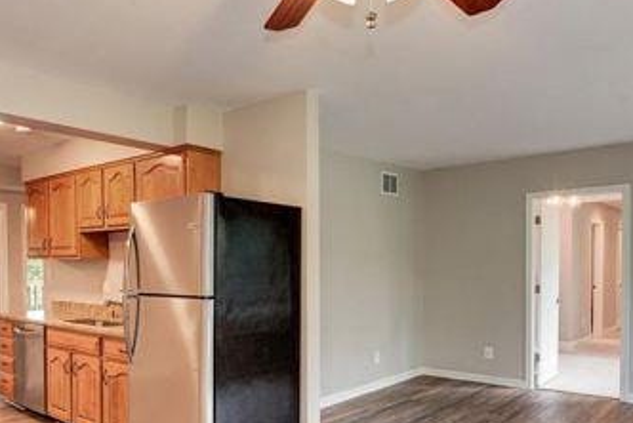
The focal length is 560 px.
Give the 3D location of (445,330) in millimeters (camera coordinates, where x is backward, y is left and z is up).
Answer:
(-6620, -1488, -1423)

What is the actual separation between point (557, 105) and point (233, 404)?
123 inches

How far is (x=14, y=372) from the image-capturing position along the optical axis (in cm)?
476

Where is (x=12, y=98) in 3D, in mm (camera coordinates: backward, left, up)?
(-3025, 1688, 622)

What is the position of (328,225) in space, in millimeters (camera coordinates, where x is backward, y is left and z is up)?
(-5397, -99, -156)

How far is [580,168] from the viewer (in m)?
5.92

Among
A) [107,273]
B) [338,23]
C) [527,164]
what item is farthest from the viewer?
[527,164]

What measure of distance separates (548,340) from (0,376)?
5817 mm

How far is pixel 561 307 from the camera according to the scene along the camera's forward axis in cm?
903

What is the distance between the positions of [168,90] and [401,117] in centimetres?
180

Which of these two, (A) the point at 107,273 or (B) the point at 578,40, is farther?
(A) the point at 107,273

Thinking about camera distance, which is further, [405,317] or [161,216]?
[405,317]

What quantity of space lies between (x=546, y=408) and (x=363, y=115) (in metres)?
3.23

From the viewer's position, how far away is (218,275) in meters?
2.99

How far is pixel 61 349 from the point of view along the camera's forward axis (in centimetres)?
427

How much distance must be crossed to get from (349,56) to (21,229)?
16.7 feet

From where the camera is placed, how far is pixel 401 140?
17.2ft

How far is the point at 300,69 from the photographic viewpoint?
3328mm

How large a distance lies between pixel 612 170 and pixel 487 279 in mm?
1596

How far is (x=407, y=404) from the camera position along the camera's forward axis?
528 centimetres

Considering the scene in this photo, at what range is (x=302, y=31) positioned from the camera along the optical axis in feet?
9.30

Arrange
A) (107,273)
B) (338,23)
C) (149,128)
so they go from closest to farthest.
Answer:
(338,23) < (149,128) < (107,273)

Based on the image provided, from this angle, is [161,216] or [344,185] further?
[344,185]
